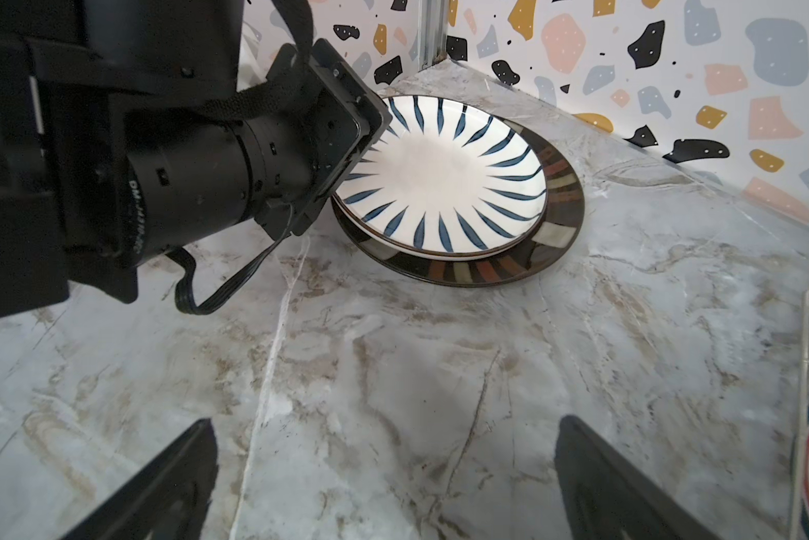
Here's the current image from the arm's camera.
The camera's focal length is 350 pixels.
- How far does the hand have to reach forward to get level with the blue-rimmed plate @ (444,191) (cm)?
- 22.1cm
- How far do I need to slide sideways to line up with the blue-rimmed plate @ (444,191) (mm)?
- 53mm to the right
